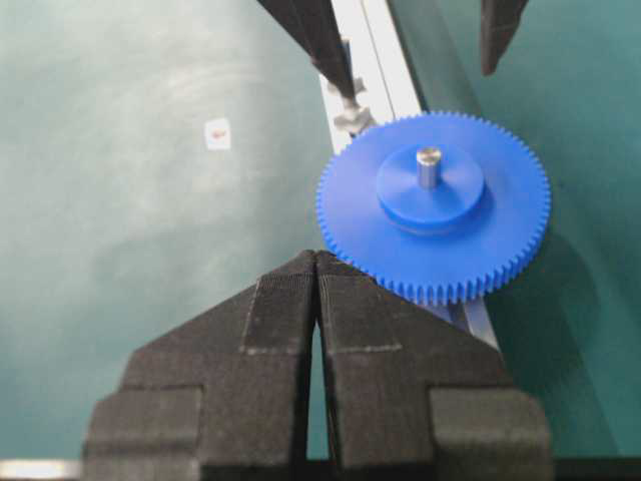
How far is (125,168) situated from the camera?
0.462 m

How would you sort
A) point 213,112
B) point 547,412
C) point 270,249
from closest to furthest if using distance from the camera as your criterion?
1. point 547,412
2. point 270,249
3. point 213,112

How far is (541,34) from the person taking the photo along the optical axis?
473 mm

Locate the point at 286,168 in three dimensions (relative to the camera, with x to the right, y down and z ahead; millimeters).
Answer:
(-20, -55, 437)

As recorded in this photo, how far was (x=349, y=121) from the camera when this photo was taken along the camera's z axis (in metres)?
0.415

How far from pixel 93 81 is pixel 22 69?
7.6cm

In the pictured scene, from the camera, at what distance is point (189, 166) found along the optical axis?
0.452 m

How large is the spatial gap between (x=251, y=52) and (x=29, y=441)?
0.323 metres

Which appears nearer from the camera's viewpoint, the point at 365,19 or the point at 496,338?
the point at 496,338

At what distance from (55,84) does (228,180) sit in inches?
7.85

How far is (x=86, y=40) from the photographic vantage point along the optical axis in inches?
22.04

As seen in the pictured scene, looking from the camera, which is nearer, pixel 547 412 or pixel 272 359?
pixel 272 359

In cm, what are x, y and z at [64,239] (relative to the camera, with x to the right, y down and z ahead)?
(-16.7, -0.7, 43.2)

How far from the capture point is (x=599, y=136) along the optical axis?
16.14 inches

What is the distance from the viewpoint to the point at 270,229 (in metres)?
0.409

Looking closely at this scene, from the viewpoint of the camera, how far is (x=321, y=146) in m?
0.443

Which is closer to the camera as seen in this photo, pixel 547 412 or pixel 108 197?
pixel 547 412

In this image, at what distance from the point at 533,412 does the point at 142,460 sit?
0.047 meters

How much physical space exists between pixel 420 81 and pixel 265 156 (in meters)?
0.123

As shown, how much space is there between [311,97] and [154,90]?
128 millimetres

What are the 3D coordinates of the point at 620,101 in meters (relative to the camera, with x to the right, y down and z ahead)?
(0.198, -0.097, 0.424)

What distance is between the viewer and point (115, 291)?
40.1 cm

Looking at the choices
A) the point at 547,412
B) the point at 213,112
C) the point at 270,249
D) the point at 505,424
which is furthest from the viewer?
the point at 213,112
